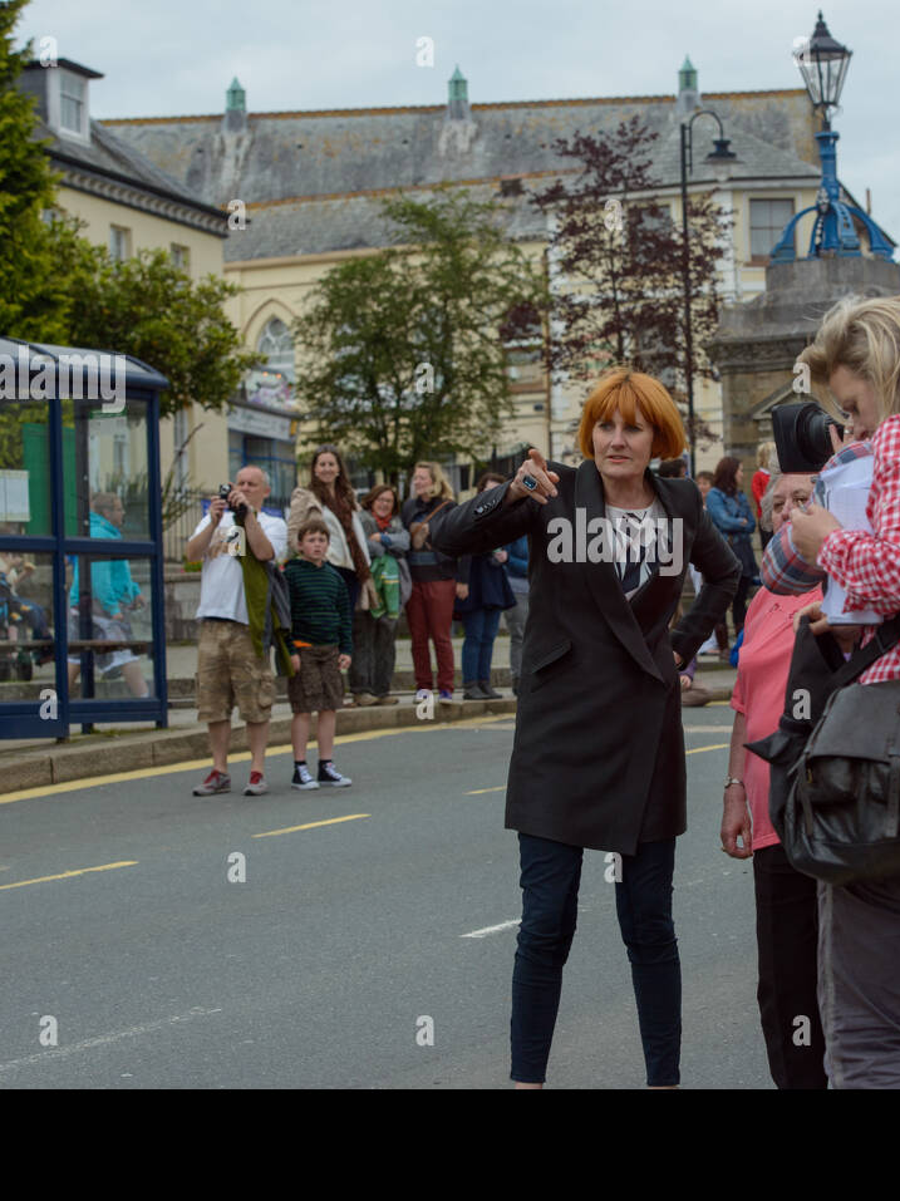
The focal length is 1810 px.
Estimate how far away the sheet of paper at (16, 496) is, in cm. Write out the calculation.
Edges: (15, 469), (16, 522)
Actual size ≈ 38.1 cm
Apparent size = √((16 - 15)² + (522 - 469)²) = 53 px
Depth = focal length × actual size / apparent size = 1810 × 38.1 / 53 = 1301.2 cm
